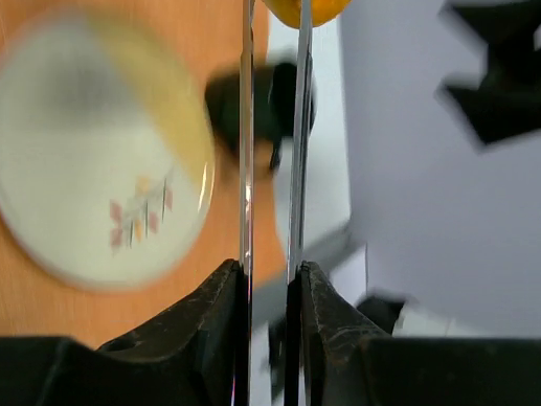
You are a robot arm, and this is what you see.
Query: I wonder if the spot at pixel <397, 173> is further away from the camera than the spot at pixel <85, 331>. Return a boolean.
Result: true
Query: The spot at pixel <397, 173> and the spot at pixel <105, 35>: distance?
Result: 62.3 centimetres
Query: What distance separates the spot at pixel <111, 1> from the camera?
Result: 33.1 centimetres
Query: Compute the norm of the vector from the spot at pixel <85, 331> to the spot at pixel <232, 150>.
Result: 22.9 centimetres
